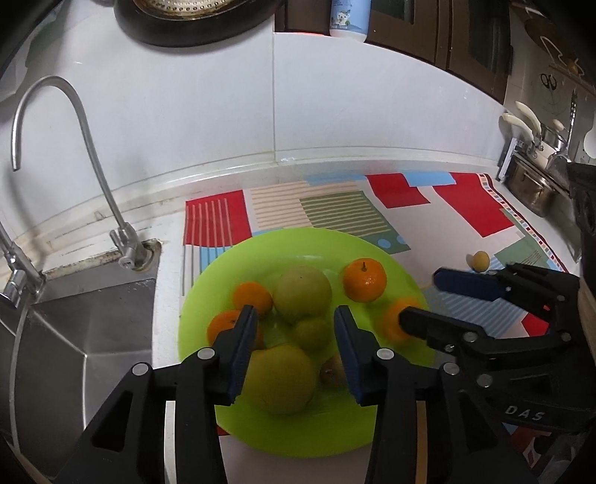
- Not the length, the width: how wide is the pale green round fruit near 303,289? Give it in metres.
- About 0.046 m.
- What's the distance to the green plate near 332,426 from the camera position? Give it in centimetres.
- About 12.2 cm.
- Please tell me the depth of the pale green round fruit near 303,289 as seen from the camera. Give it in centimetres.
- About 16.9 cm.
